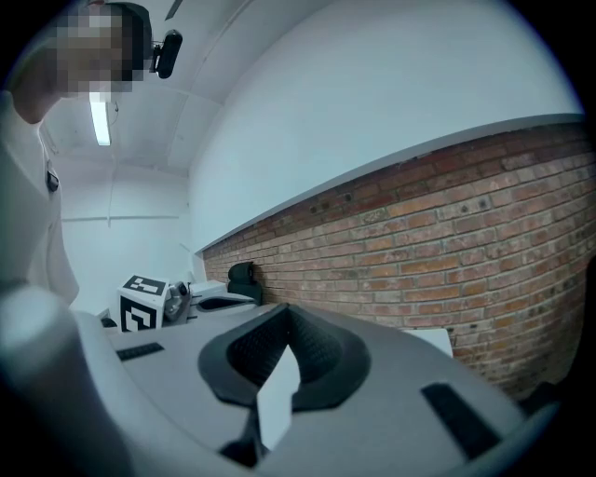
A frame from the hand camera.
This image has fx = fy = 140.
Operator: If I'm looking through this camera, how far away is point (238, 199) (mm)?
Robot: The depth is 927 millimetres.
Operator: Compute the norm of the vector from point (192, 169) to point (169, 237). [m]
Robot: Estimated: 1.197 metres.
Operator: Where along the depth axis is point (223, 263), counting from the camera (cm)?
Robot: Around 147.8 centimetres.
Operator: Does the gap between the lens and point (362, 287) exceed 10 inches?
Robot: yes
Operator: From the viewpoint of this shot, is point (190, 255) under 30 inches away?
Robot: no
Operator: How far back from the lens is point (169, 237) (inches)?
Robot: Estimated at 70.4 inches.
